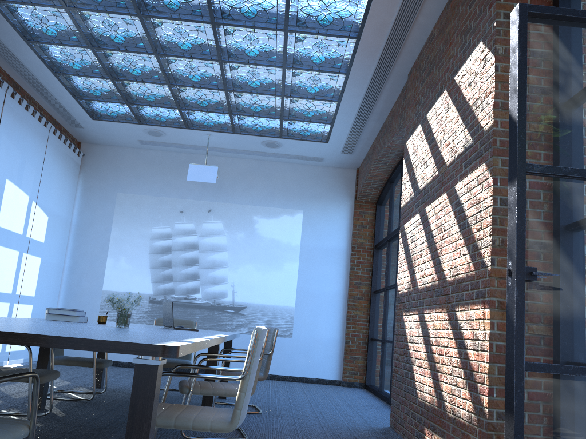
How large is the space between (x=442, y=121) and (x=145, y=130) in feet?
18.4

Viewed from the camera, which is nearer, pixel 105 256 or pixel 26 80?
pixel 26 80

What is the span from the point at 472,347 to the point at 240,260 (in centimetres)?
631

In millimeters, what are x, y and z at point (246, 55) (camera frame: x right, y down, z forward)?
(-538, -2157, 5920)

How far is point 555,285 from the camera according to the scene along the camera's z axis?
2112 mm

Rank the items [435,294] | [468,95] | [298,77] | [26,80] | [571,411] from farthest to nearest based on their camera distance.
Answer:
[26,80]
[298,77]
[435,294]
[468,95]
[571,411]

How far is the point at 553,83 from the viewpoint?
2268mm

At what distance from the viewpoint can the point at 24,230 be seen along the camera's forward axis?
756cm

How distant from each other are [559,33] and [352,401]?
5.73 m

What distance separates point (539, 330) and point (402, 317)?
319 centimetres

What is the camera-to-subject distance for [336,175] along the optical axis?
9.62m

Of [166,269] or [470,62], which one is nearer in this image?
[470,62]

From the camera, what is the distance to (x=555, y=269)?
2124mm

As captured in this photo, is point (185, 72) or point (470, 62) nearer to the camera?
point (470, 62)

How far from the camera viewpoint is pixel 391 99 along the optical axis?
21.9 feet

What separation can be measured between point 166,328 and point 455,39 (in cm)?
381

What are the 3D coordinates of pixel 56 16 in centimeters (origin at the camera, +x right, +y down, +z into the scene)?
(-256, -242, 548)

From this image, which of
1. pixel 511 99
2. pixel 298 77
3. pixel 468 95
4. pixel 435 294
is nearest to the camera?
pixel 511 99

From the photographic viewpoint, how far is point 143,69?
6.49 metres

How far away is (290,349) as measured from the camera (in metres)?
9.03

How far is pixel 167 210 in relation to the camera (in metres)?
9.37

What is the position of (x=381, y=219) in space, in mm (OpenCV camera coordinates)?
(1613, -364, 9251)

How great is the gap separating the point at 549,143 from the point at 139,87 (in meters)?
6.01
